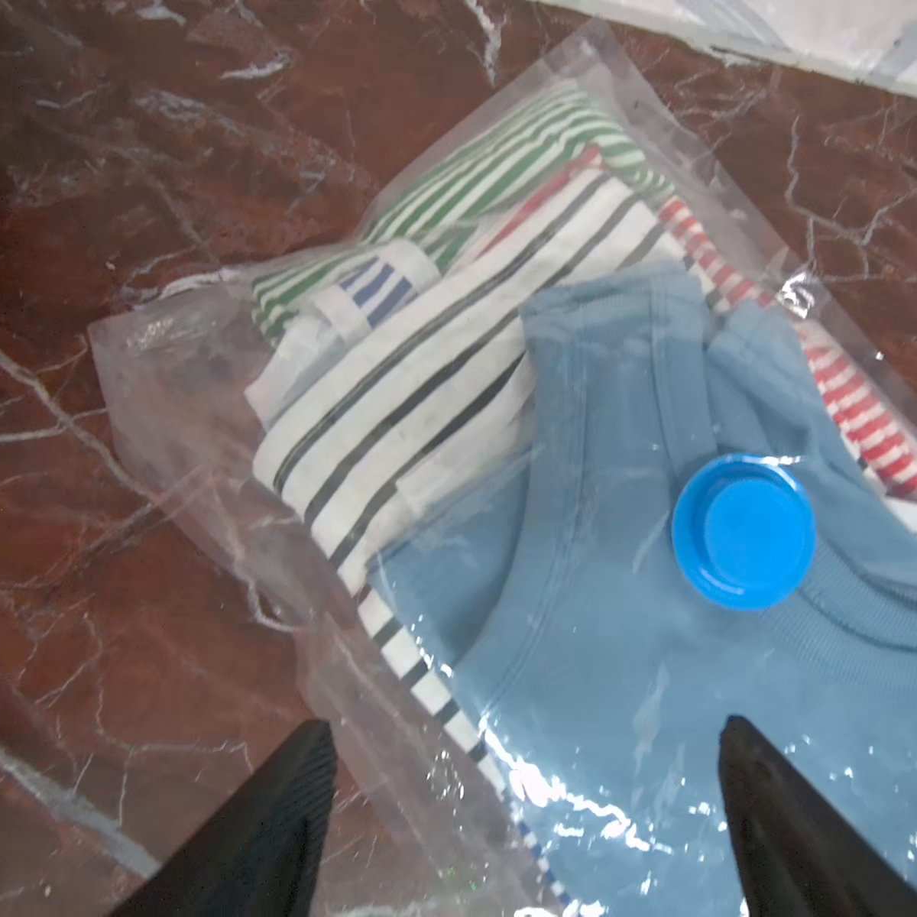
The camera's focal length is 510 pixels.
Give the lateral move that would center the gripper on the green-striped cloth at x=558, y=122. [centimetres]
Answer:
Close to 1.8 cm right.
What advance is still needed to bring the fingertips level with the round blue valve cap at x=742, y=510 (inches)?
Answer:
The round blue valve cap at x=742, y=510: 3.6 in.
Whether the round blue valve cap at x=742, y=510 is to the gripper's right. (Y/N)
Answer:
Y.
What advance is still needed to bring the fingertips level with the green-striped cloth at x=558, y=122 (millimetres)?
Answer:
Estimated 227 mm.
